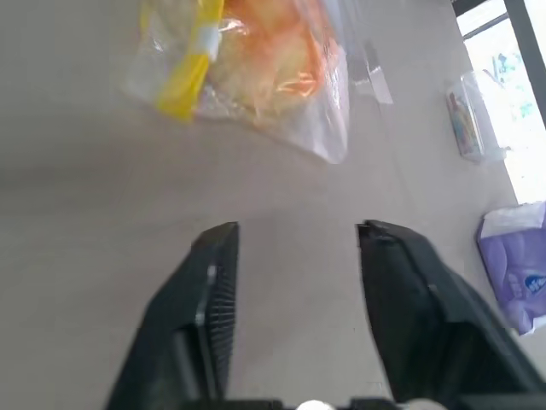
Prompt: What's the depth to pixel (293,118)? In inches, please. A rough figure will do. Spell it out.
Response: Seven inches

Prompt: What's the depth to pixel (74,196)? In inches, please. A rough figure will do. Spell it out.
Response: Four inches

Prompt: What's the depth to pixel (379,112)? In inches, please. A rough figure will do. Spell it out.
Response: Eleven inches

